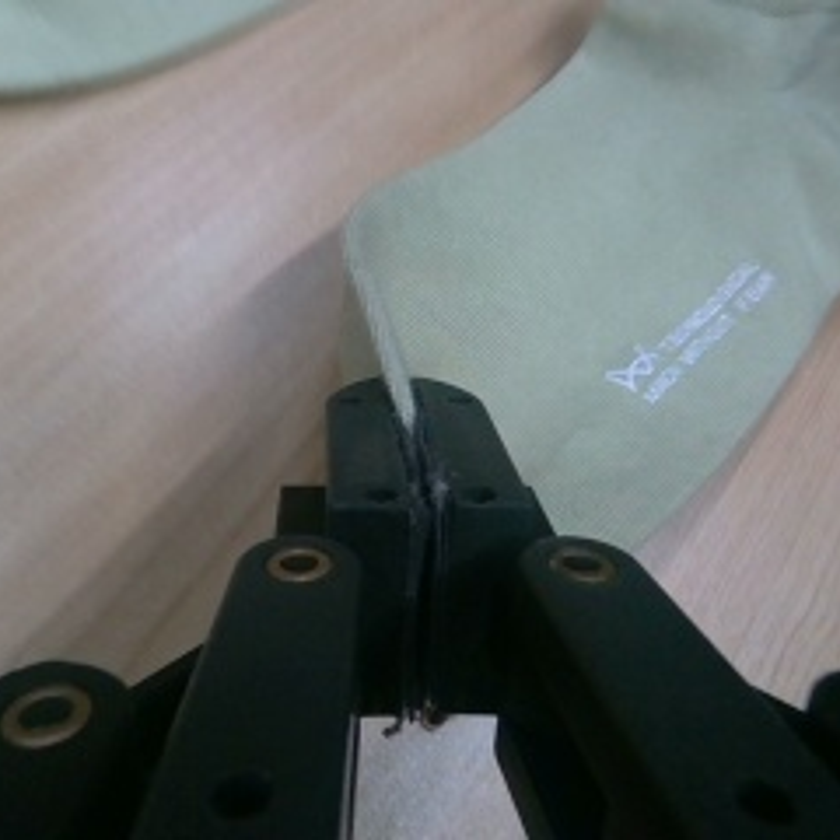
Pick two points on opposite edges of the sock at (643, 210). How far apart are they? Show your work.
Actual size ≈ 7.9 cm
Endpoints: (529, 103), (796, 355)
Size in pixels = √((796 − 529)² + (355 − 103)²) = 367 px
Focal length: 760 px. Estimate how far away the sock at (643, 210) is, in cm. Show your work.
Distance = focal length × actual size / size in pixels = 760 × 7.9 / 367 = 16.4 cm
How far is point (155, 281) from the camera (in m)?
0.141
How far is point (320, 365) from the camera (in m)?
0.141
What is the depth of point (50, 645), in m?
0.115
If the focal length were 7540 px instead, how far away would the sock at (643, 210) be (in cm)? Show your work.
Distance = focal length × actual size / size in pixels = 7540 × 7.9 / 367 = 162.3 cm
